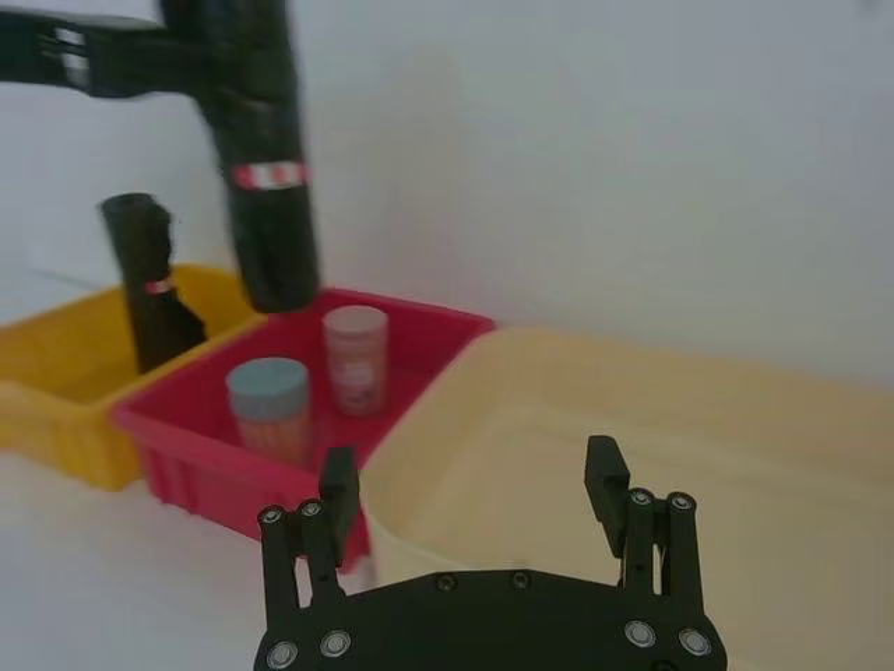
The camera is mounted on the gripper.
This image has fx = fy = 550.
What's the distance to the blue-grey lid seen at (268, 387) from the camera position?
34.1 centimeters

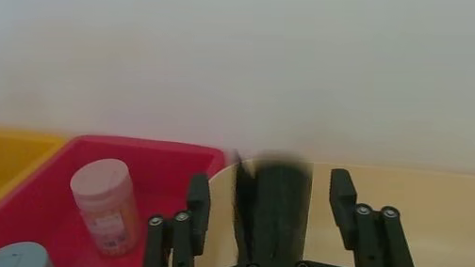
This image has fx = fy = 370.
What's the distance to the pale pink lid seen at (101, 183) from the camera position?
32.1 centimeters

